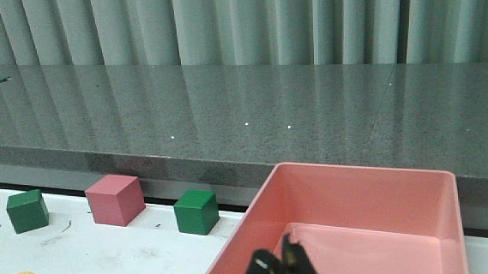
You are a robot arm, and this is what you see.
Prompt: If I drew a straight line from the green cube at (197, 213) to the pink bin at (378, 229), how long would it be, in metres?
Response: Approx. 0.264 m.

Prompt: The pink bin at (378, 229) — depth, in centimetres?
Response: Approx. 60.6 cm.

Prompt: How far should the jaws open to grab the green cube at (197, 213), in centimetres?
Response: Approx. 6.6 cm.

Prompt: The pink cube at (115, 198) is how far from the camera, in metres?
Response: Approx. 0.662 m.

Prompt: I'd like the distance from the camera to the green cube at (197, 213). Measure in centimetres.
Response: Approx. 62.6 cm.

